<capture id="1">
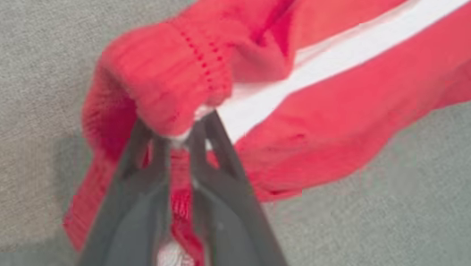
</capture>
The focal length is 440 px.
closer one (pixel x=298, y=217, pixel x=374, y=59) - pixel x=374, y=59
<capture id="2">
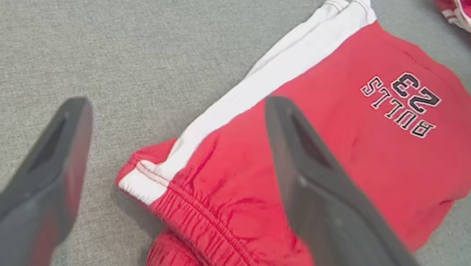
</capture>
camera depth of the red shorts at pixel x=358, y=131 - 33.1 cm
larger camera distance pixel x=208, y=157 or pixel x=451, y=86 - pixel x=451, y=86
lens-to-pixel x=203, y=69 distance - 33.4 cm
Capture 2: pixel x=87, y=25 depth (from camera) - 31.9 cm
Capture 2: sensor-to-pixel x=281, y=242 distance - 22.8 cm
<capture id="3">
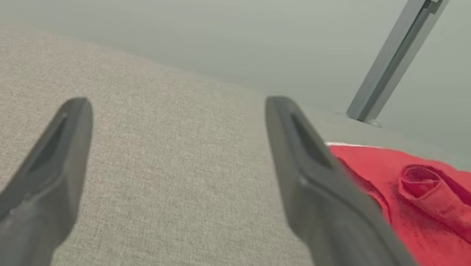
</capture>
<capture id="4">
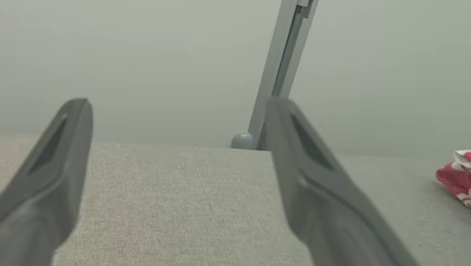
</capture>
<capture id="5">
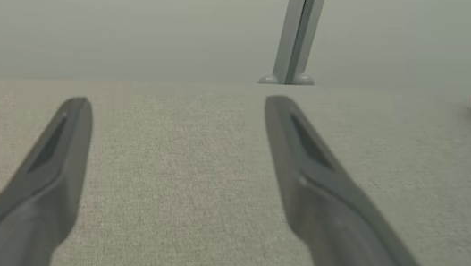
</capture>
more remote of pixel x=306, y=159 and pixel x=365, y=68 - pixel x=365, y=68
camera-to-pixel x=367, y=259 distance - 6.8 cm
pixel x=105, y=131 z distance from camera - 35.1 cm
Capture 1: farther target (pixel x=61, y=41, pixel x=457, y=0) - pixel x=61, y=41
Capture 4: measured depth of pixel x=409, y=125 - 94.7 cm
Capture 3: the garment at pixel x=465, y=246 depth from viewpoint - 30.8 cm
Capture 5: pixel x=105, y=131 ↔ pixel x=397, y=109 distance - 29.3 cm
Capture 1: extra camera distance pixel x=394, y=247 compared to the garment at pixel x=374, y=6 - 17.4 cm
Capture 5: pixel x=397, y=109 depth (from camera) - 47.0 cm
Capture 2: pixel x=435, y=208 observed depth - 31.8 cm
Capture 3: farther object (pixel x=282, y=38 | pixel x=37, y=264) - pixel x=282, y=38
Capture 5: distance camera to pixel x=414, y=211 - 32.6 cm
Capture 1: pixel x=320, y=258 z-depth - 28.4 cm
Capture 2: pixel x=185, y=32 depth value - 34.8 cm
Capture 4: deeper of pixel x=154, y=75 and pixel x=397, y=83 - pixel x=397, y=83
